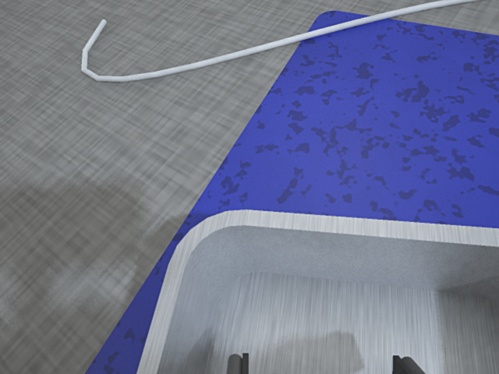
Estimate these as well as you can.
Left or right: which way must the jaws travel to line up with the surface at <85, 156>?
Left

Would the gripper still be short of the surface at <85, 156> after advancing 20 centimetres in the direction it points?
No

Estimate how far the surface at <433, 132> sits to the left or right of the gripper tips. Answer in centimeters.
Right 6.8 centimetres

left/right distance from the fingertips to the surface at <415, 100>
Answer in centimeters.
Right 6.5 centimetres

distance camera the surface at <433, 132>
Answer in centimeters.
Around 18.3 centimetres

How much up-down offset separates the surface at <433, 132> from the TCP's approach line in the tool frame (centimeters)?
Up 7.9 centimetres

